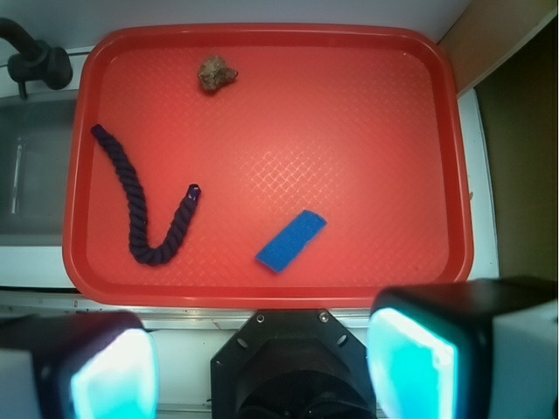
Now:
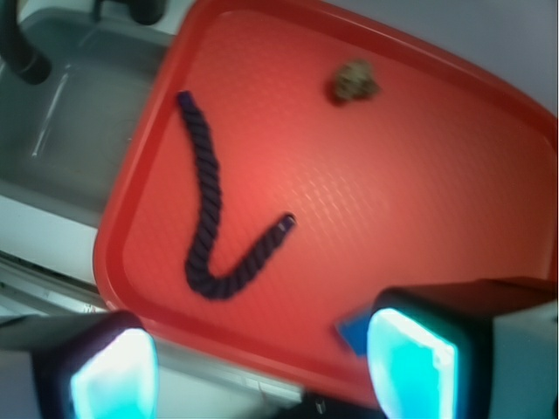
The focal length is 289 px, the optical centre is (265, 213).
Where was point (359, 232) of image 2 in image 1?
[254, 182]
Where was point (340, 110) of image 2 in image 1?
[213, 98]
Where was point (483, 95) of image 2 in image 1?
[325, 43]
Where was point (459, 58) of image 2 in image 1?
[295, 23]
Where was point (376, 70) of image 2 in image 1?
[232, 58]
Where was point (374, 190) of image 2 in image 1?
[256, 147]
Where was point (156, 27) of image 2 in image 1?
[68, 87]
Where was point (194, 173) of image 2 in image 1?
[120, 180]
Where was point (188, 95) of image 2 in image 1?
[98, 127]
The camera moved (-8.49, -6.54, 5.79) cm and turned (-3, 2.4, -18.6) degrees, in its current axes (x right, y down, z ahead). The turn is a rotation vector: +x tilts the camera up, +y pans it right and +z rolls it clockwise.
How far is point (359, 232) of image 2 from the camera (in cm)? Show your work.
Same point in image 1: (254, 182)
Lens distortion: small
Without the rotation = (254, 182) rotated by (3, -2.4, 18.6) degrees = (255, 163)
Shift in x = 255 - 359 = -104 px
Pixels from centre = 255 - 265 = -10 px
Depth = (focal length × move right - pixels from centre × move ahead) / shift = (289 × (-8.49) - (-10) × 5.79) / (-104) = (-2453.61 - (-57.9)) / (-104) = -2395.71 / (-104) = 23.0 cm
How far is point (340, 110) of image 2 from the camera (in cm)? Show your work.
Same point in image 1: (213, 98)
Lens distortion: small
Without the rotation = (213, 98) rotated by (3, -2.4, 18.6) degrees = (242, 67)
Shift in x = 242 - 340 = -98 px
Pixels from centre = 242 - 265 = -23 px
Depth = (focal length × move right - pixels from centre × move ahead) / shift = (289 × (-8.49) - (-23) × 5.79) / (-98) = (-2453.61 - (-133.17)) / (-98) = -2320.44 / (-98) = 23.7 cm
